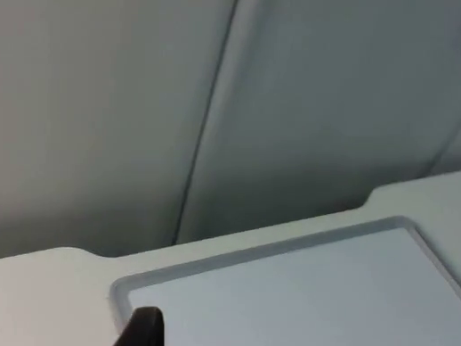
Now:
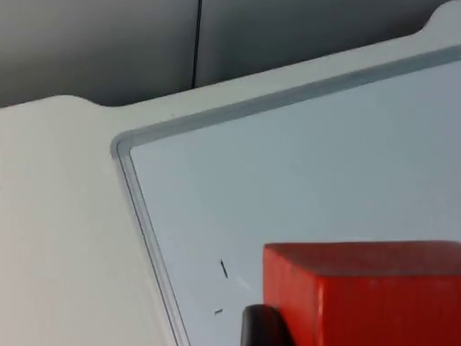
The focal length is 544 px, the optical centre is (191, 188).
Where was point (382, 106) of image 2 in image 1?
[340, 262]
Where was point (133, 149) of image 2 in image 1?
[131, 291]
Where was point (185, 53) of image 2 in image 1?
[168, 219]
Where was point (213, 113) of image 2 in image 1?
[199, 263]
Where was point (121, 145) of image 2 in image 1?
[119, 288]
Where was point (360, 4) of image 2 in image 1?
[309, 187]
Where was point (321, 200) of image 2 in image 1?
[302, 339]
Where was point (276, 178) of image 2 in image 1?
[260, 320]
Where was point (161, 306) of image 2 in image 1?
out of view
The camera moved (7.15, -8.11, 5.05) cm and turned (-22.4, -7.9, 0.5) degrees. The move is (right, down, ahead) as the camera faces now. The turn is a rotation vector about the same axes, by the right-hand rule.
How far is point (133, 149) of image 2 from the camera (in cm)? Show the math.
In image 1: (131, 291)
Lens distortion: small
Without the rotation = (131, 291) rotated by (22.4, 7.9, -0.5) degrees = (207, 75)
Shift in x = 207 - 133 = 74 px
Pixels from centre = 207 - 191 = 16 px
Depth = (focal length * move right - pixels from centre * move ahead) / shift = (544 * 7.15 - 16 * 5.05) / 74 = (3889.6 - 80.8) / 74 = 3808.8 / 74 = 51.5 cm
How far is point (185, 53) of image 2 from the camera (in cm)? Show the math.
In image 1: (168, 219)
Lens distortion: small
Without the rotation = (168, 219) rotated by (22.4, 7.9, -0.5) degrees = (244, -2)
Shift in x = 244 - 185 = 59 px
Pixels from centre = 244 - 191 = 53 px
Depth = (focal length * move right - pixels from centre * move ahead) / shift = (544 * 7.15 - 53 * 5.05) / 59 = (3889.6 - 267.65) / 59 = 3621.95 / 59 = 61.4 cm
